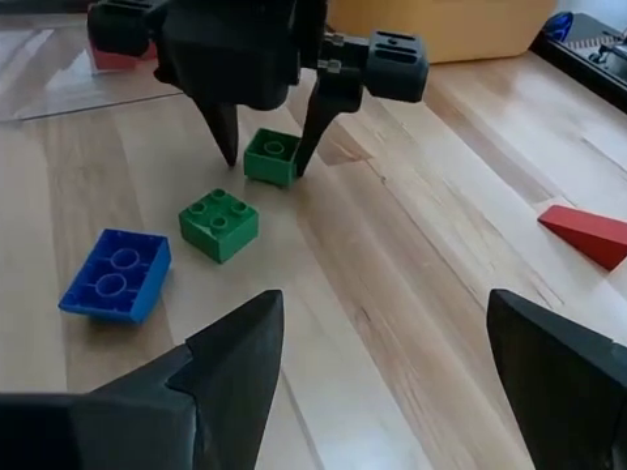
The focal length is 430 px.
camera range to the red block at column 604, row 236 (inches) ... 11.1
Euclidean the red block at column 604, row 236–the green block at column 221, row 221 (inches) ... 9.7
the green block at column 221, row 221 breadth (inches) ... 1.4
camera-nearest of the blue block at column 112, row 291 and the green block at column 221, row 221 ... blue block
